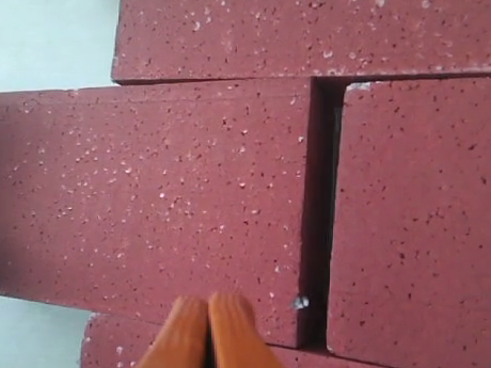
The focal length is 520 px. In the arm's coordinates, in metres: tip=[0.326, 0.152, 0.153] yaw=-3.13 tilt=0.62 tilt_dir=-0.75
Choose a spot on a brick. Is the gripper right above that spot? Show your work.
Brick: at (443, 259)
Spot straight below the gripper: (333, 286)
Error right in the image ≈ 0.043 m
Error up in the image ≈ 0.014 m
Image right, in the arm's axes = (cos(yaw), sin(yaw)) = (cos(-3.13), sin(-3.13)) = (-1.000, -0.012)
Image up, in the arm's axes = (-sin(yaw), cos(yaw)) = (0.012, -1.000)
Move = error right * image right + error up * image up = 0.043 * (-1.000, -0.012) + 0.014 * (0.012, -1.000) = (-0.043, -0.015) m
Target = tip + move = (0.326, 0.152) + (-0.043, -0.015) = (0.283, 0.137) m
Distance to move = sqrt((-0.043)^2 + (-0.015)^2) = 0.046 m
Lined up (within 0.02 m)? 0.046 >= 0.02, so no
